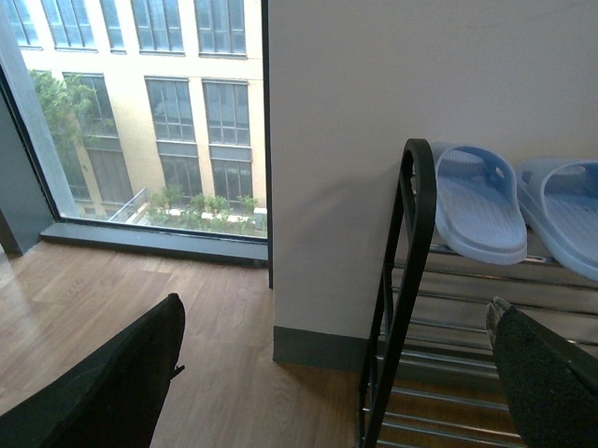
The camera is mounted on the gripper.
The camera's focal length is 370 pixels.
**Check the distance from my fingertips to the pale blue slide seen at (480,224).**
The separation between the fingertips and the pale blue slide seen at (480,224) measures 31.3 centimeters.

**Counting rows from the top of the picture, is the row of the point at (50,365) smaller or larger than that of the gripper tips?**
The row number is larger for the point at (50,365).

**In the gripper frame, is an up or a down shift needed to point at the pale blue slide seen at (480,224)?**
In the gripper's own frame, the vertical direction toward the pale blue slide seen at (480,224) is down.

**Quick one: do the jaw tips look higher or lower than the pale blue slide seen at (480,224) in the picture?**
In the picture, the jaw tips appear lower than the pale blue slide seen at (480,224).

